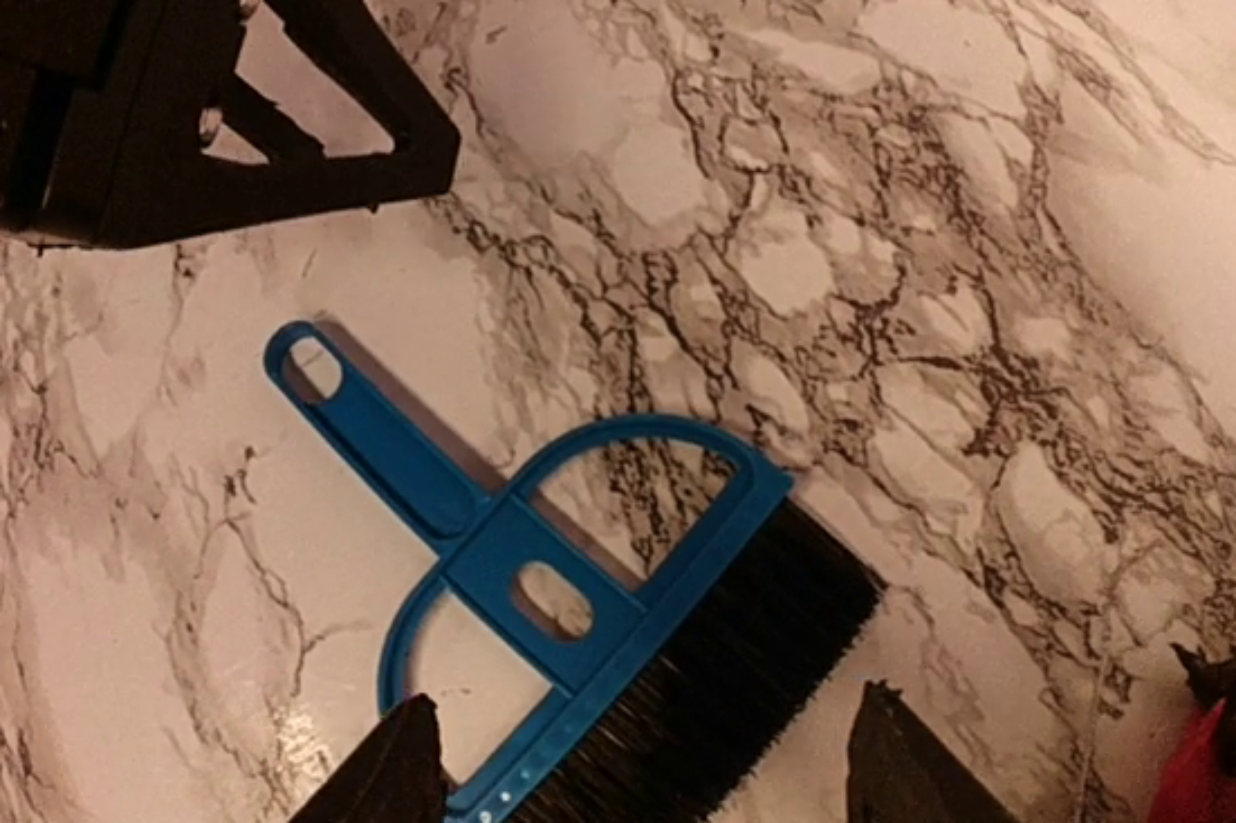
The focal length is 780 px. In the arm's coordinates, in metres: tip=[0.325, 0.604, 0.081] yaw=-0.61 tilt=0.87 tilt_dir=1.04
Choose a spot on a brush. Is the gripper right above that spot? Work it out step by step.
Brush: at (588, 622)
Spot straight below the gripper: (671, 712)
Gap right in the picture ≈ -0.017 m
Gap up in the picture ≈ 0.020 m
Picture right, in the arm's axes = (cos(yaw), sin(yaw)) = (cos(-0.61), sin(-0.61)) = (0.820, -0.573)
Picture up, in the arm's axes = (-sin(yaw), cos(yaw)) = (0.573, 0.820)
Move = gap right · picture right + gap up · picture up = -0.017 · (0.820, -0.573) + 0.020 · (0.573, 0.820) = (-0.002, 0.026) m
Goal = tip + move = (0.325, 0.604) + (-0.002, 0.026) = (0.323, 0.630) m
Distance to move = √((-0.002)² + 0.026²) = 0.026 m
Lined up (within 0.02 m)? 0.026 ≥ 0.02, so no
